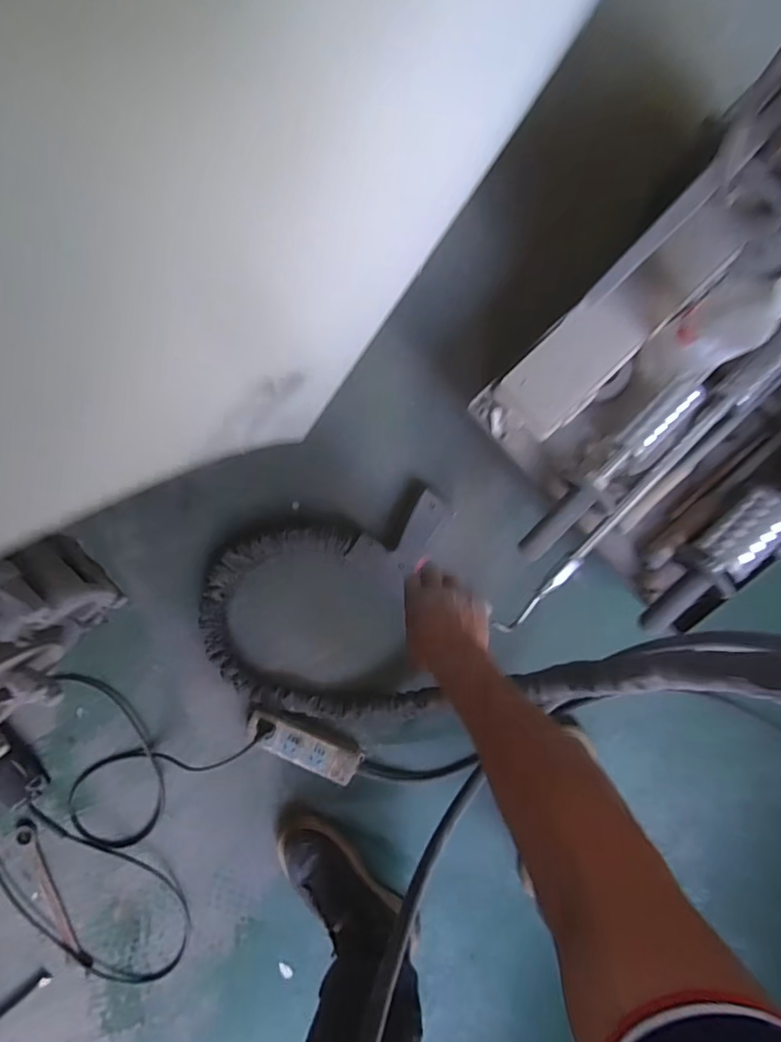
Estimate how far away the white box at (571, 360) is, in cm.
64.3
